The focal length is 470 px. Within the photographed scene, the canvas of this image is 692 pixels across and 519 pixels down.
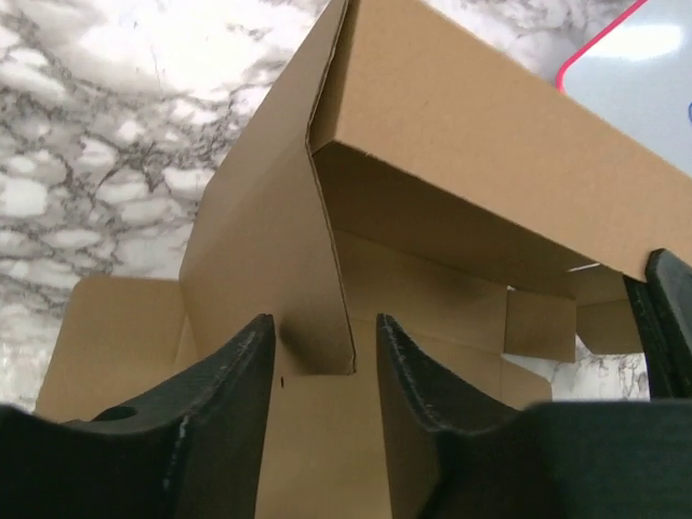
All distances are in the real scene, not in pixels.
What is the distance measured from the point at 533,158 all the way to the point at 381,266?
0.19m

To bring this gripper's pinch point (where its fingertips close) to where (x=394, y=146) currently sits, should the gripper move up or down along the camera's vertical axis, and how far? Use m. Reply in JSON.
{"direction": "up", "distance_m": 0.051}

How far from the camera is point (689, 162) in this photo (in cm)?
50.1

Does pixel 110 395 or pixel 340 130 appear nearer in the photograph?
pixel 340 130

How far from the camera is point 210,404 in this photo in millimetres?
78

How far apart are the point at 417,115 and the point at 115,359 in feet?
0.65

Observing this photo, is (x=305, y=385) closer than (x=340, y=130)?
No

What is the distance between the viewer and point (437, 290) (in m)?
0.36

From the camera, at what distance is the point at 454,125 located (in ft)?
0.47

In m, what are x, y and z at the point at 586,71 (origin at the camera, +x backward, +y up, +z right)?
(-0.484, 0.195, 0.250)

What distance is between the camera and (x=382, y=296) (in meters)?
0.33

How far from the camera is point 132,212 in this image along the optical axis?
10.33 inches

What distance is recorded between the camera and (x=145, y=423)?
0.07 m

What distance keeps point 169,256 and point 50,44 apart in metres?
0.14

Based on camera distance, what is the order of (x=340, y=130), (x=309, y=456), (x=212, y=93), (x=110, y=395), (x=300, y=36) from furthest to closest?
(x=300, y=36), (x=212, y=93), (x=309, y=456), (x=110, y=395), (x=340, y=130)

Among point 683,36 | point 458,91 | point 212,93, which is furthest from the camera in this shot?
point 683,36

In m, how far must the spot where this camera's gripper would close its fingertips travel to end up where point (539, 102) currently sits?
0.11

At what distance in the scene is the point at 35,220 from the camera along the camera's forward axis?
0.24 metres

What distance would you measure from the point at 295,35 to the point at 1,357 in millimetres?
284

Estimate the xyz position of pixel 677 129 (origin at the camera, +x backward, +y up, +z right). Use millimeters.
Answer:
(-491, 138, 351)

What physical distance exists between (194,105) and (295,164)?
0.652 feet

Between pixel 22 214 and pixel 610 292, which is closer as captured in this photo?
pixel 22 214

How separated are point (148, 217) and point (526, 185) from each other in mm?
204

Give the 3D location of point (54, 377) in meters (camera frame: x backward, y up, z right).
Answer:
(-0.223, -0.057, -0.140)

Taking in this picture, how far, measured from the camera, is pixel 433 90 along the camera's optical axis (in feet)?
0.46

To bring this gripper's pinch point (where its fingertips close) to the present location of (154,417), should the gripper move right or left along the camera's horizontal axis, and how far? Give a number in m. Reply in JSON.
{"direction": "left", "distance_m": 0.022}

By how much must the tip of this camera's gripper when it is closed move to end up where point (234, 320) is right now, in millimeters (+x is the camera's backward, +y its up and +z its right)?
(-45, -5, -40)
